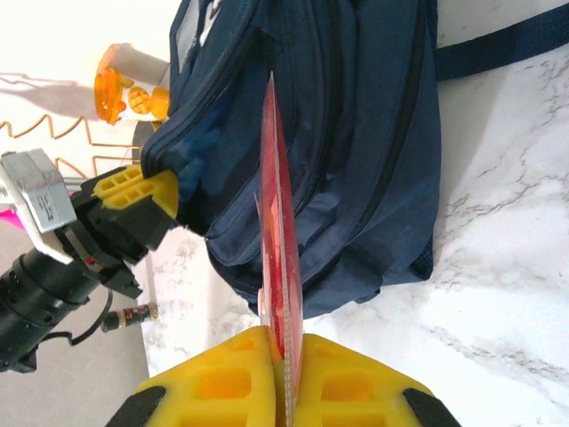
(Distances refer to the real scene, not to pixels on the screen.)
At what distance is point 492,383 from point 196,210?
10.91 inches

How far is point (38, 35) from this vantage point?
52.5cm

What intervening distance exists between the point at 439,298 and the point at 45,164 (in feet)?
0.979

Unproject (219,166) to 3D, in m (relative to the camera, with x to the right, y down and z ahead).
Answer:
(-0.054, -0.041, 0.292)

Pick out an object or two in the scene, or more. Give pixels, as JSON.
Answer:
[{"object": "red box", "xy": [280, 222]}]

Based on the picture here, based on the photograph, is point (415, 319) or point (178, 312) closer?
point (415, 319)

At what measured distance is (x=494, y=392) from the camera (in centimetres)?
24.1

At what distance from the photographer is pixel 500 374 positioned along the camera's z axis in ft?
0.783

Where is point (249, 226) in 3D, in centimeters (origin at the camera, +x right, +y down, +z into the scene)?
(-2.9, 0.8, 29.3)

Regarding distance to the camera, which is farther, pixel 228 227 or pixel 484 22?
pixel 228 227

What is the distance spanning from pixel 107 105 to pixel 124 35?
11.9 cm

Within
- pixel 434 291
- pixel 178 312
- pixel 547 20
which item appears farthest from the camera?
pixel 178 312

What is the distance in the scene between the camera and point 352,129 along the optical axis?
22.1 centimetres

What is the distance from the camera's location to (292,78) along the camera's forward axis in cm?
21.4

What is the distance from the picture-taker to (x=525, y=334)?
0.227m

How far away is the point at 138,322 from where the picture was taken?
72.4cm

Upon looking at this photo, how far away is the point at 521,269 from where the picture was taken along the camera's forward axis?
22.8cm

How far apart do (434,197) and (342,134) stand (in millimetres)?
82
